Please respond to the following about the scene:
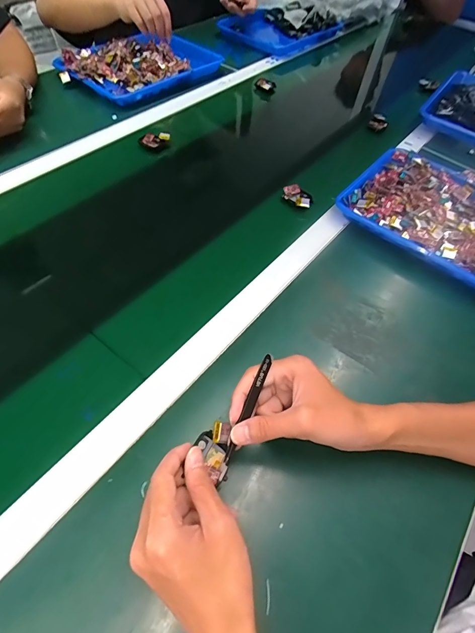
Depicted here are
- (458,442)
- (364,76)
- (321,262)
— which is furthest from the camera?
(364,76)

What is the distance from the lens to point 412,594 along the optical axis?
30.1 cm

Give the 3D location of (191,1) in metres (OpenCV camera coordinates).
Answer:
(-0.137, -0.939, 1.057)

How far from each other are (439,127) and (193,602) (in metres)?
0.89

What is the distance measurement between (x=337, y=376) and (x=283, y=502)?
153 mm

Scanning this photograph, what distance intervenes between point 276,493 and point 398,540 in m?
0.12

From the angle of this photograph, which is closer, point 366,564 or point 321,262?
point 366,564

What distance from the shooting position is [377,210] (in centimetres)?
55.8

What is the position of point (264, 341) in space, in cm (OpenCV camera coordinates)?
(3.4, 3.1, 43.9)

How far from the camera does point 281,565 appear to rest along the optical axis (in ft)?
1.01

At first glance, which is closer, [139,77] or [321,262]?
[321,262]

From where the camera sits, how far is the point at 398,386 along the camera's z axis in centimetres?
41.5

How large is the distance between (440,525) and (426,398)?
12.9 centimetres

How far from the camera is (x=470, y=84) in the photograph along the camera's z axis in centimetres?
84.4

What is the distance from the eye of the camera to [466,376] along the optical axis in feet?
1.42

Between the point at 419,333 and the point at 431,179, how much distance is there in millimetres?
312

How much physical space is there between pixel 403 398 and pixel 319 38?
1.02 meters

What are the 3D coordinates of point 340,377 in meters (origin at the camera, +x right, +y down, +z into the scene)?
(0.122, 0.072, 0.418)

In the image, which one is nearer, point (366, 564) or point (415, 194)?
point (366, 564)

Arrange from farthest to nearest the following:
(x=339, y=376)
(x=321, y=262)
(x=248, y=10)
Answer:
(x=248, y=10)
(x=321, y=262)
(x=339, y=376)

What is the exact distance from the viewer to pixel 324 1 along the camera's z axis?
105.3cm

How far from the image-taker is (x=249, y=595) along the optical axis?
0.810 feet

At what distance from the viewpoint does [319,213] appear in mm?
580
